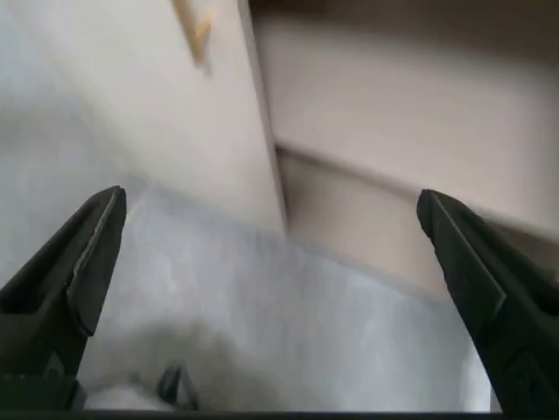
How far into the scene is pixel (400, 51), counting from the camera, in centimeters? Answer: Approximately 51.9cm.
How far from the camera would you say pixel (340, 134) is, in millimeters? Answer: I'd say 491mm.
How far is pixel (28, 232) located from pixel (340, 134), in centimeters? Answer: That's roughly 64.2cm.
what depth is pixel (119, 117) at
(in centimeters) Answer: 65.1cm.
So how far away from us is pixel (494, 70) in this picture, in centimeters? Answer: Around 48.8cm.
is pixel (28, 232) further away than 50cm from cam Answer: Yes
